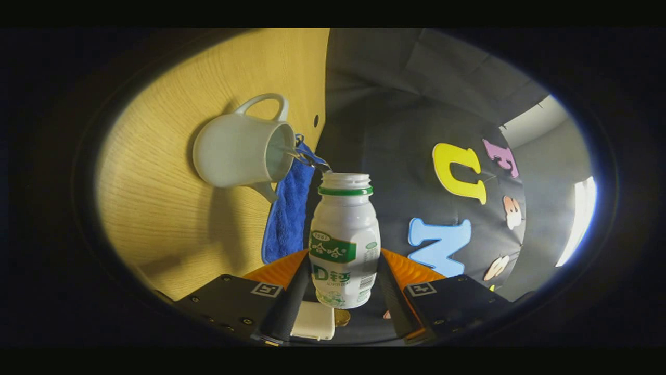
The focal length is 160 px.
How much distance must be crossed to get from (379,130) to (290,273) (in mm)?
602

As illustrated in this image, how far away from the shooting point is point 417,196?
48.7 cm

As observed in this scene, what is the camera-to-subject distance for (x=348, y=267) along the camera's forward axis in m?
0.106

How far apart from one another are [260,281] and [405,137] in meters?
0.642

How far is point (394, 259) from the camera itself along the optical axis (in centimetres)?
11.4

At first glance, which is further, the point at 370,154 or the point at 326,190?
the point at 370,154

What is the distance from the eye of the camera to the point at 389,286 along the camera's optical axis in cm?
8.7

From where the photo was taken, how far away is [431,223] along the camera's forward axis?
0.468m

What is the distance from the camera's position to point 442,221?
1.524ft

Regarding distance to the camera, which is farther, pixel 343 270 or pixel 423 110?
pixel 423 110

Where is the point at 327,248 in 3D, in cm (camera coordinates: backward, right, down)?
(-10.6, -0.4, 3.9)

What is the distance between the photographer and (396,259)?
11.4 centimetres

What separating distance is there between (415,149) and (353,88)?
15.98 inches

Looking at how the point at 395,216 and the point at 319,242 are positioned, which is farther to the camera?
the point at 395,216

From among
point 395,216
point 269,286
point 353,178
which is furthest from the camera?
point 395,216

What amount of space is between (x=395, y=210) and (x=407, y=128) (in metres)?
0.379

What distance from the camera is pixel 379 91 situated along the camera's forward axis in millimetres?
502

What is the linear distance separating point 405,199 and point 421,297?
1.569ft

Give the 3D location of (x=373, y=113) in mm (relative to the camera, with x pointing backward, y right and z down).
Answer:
(-538, 164, -403)

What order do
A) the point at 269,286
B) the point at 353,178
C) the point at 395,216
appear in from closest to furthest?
the point at 269,286 < the point at 353,178 < the point at 395,216

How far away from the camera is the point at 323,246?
0.353ft

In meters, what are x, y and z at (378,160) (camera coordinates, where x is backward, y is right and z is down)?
(-0.520, 0.157, -0.156)

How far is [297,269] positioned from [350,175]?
0.086 m
